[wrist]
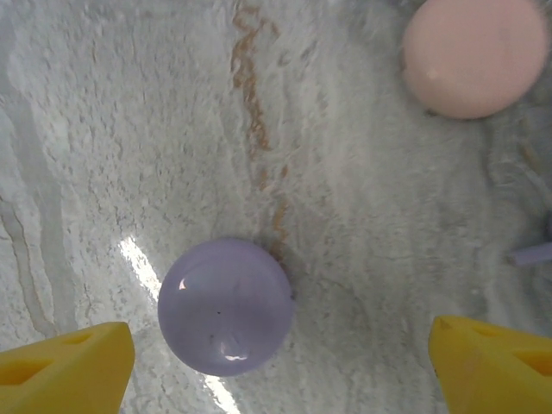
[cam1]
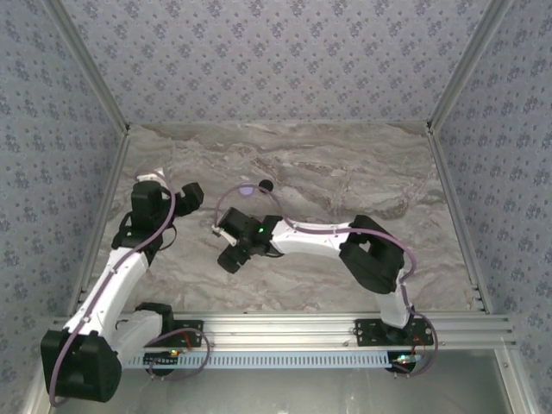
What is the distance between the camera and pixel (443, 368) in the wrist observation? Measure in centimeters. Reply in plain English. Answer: That's 8.8 centimetres.
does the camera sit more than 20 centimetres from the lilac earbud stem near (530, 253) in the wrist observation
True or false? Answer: False.
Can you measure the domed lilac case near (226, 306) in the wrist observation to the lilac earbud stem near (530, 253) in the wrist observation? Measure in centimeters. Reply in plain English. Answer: Best guess: 11.6 centimetres.
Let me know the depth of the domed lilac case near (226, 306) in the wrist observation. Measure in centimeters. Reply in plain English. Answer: It's roughly 11.8 centimetres from the lens.
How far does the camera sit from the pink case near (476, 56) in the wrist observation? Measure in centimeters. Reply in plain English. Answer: About 11.7 centimetres.
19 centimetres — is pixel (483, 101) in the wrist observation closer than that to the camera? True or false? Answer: True.
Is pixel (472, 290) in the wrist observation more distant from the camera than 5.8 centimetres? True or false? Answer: True.
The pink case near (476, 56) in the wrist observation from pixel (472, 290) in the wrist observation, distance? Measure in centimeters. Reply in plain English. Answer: Somewhere around 8.7 centimetres.
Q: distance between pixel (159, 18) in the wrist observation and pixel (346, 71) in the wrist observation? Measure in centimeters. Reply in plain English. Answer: About 8.4 centimetres apart.
